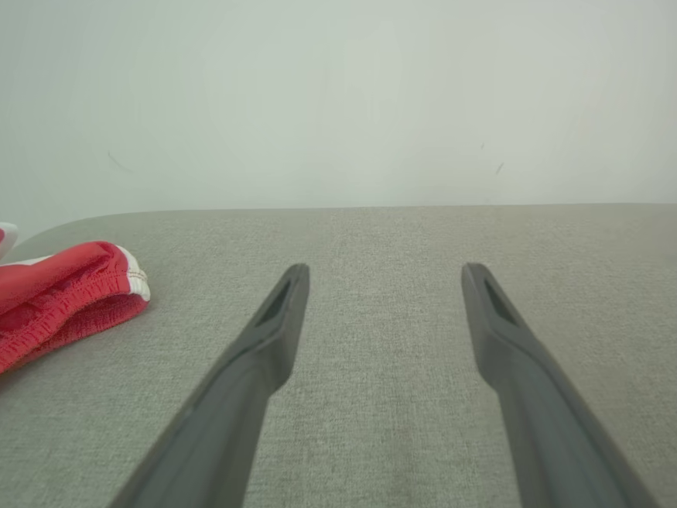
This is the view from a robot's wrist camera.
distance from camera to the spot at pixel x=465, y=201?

597 mm

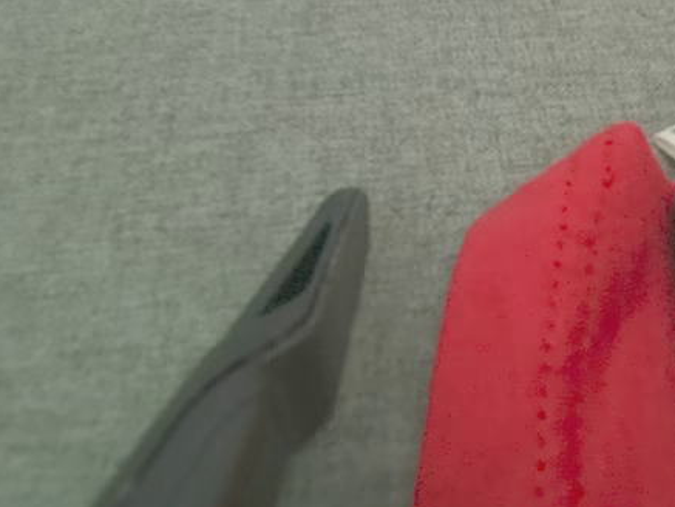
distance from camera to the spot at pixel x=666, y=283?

96 mm

